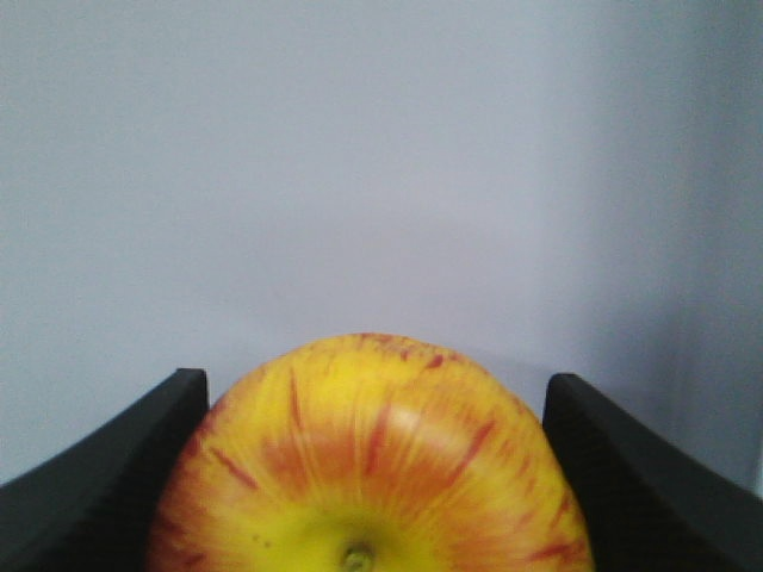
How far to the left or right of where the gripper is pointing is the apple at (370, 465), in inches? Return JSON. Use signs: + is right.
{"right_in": -0.1}
